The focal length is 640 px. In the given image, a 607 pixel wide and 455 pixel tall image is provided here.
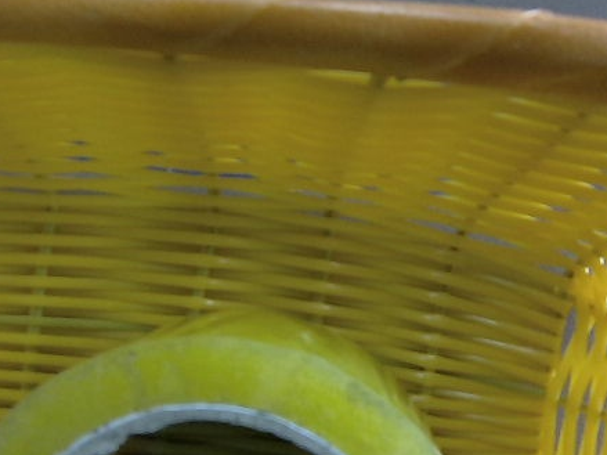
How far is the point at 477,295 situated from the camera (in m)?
0.164

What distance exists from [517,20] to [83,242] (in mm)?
119

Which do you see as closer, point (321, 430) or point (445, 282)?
point (321, 430)

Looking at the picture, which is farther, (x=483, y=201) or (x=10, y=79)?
(x=483, y=201)

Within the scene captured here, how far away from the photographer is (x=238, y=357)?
115 mm

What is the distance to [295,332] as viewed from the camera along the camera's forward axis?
0.455 ft

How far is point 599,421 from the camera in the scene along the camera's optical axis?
0.496ft

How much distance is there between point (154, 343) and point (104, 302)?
0.059 meters

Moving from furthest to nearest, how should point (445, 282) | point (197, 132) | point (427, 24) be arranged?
point (445, 282) → point (197, 132) → point (427, 24)

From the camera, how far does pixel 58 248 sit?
17.1 centimetres

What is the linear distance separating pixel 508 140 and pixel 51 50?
0.289ft

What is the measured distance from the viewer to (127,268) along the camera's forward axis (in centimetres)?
17.0

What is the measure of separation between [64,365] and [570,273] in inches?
5.28

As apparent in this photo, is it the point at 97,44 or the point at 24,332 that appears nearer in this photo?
the point at 97,44

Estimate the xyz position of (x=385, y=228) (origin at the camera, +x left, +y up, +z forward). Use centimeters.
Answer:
(-2.1, 0.0, 16.5)

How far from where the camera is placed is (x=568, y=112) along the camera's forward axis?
0.387 feet

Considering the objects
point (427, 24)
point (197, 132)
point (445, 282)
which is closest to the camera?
point (427, 24)

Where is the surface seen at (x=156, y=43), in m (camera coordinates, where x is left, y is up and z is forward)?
(0.025, 0.032, 0.113)

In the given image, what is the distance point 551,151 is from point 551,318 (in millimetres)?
53

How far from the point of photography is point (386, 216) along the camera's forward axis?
164mm

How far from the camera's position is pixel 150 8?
0.363 feet

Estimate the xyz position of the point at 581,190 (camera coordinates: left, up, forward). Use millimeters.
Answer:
(-61, 8, 140)

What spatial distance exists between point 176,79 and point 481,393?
108 millimetres
